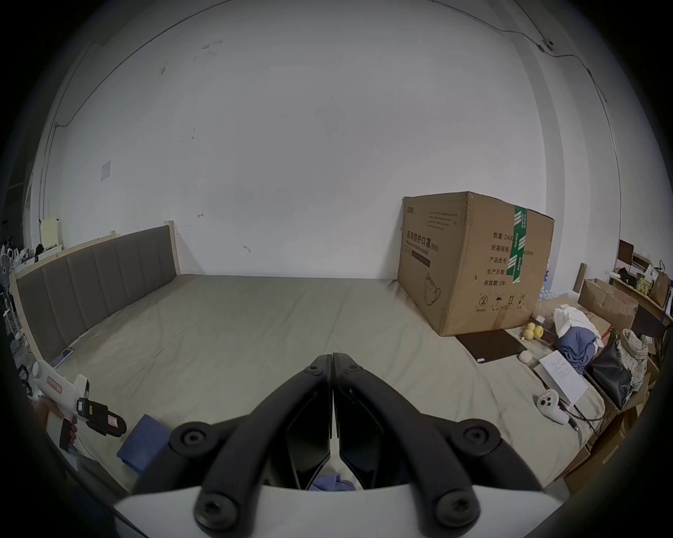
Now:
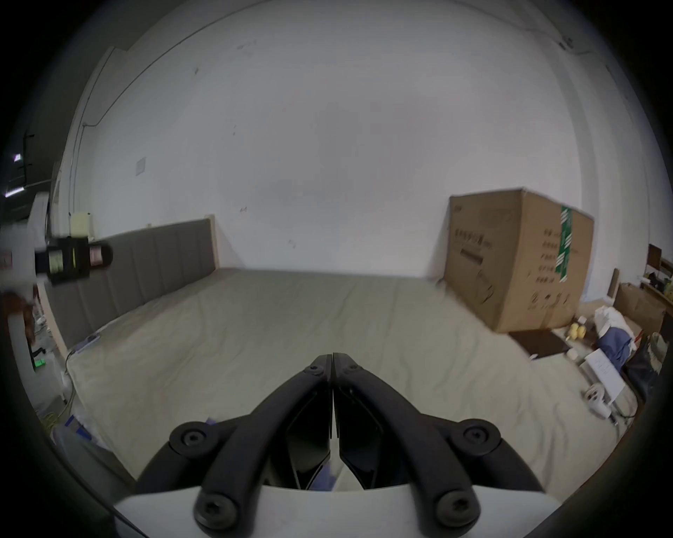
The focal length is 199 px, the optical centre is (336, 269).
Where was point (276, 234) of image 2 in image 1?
[232, 239]
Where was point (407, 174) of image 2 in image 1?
[360, 177]
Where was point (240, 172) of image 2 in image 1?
[198, 178]
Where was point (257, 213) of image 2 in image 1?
[213, 219]
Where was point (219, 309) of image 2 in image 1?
[177, 317]
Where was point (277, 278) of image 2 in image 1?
[233, 283]
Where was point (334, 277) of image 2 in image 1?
[288, 280]
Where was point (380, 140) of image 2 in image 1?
[334, 143]
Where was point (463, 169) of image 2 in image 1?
[418, 170]
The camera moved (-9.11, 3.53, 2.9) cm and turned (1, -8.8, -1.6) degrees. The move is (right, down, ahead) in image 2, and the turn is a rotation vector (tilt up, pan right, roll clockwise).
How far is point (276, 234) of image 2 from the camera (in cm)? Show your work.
Match in image 1: (232, 239)
Lens distortion: too large to triangulate
Estimated depth ≈ 117.9 cm
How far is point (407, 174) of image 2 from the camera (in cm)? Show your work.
Match in image 1: (360, 177)
Lens distortion: too large to triangulate
Estimated depth ≈ 98.3 cm
